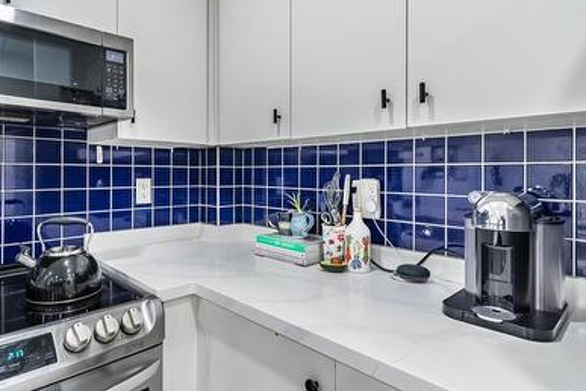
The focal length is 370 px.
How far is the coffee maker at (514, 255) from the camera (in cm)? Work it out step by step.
Edge pixels: (530, 188), (530, 340)
Actual span ≈ 35.9 cm
Span in the image = 340 - 188 = 152 px
Distance = focal length · actual span / span in the image = 370 · 35.9 / 152 = 87.4 cm
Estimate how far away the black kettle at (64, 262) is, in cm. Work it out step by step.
Edge pixels: (58, 216), (58, 304)
Actual span ≈ 24.8 cm
Span in the image = 304 - 216 = 88 px
Distance = focal length · actual span / span in the image = 370 · 24.8 / 88 = 104.3 cm
